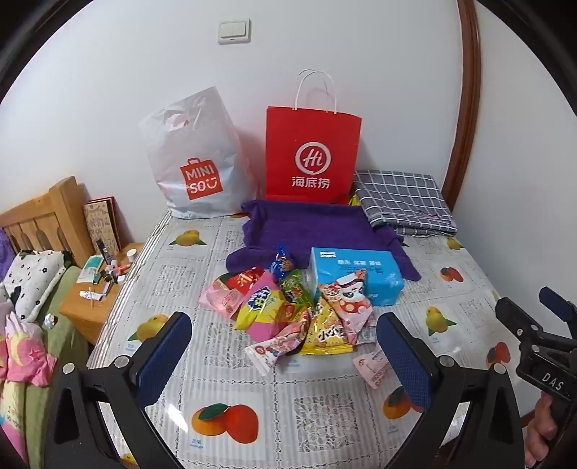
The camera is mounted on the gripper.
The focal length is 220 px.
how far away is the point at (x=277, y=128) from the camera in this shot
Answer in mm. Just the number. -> 448
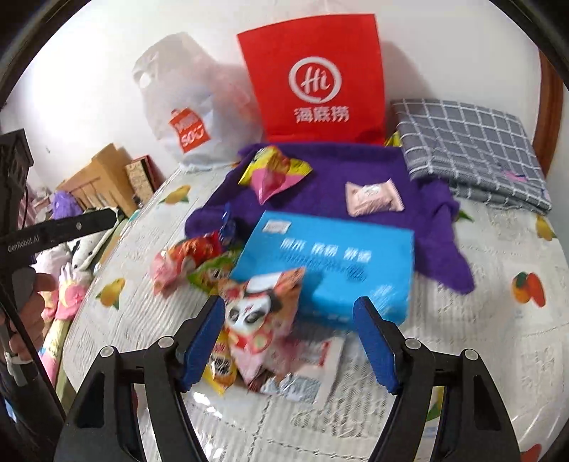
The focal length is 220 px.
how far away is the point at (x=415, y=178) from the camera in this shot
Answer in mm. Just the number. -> 266
